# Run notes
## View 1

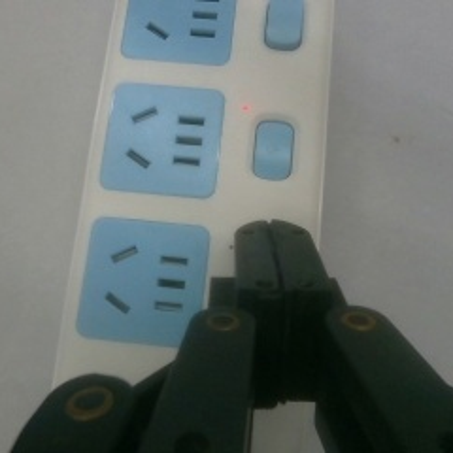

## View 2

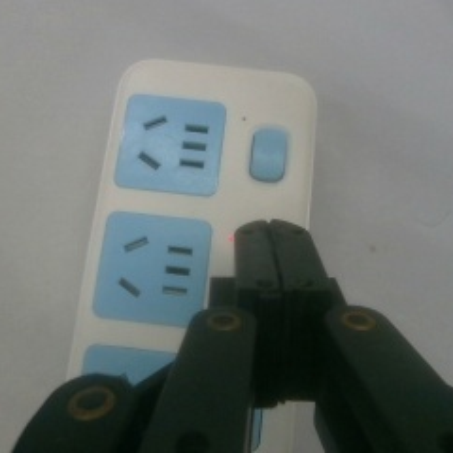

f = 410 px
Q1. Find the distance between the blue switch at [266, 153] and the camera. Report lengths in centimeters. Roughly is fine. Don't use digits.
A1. fourteen centimetres

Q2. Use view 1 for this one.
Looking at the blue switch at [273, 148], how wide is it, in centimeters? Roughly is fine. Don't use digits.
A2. one centimetre

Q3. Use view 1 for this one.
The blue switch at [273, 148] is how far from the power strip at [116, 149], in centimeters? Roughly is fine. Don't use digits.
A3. five centimetres

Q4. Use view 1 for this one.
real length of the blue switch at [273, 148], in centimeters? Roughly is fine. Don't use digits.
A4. two centimetres

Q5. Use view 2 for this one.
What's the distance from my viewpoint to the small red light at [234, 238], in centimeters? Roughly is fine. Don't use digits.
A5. ten centimetres

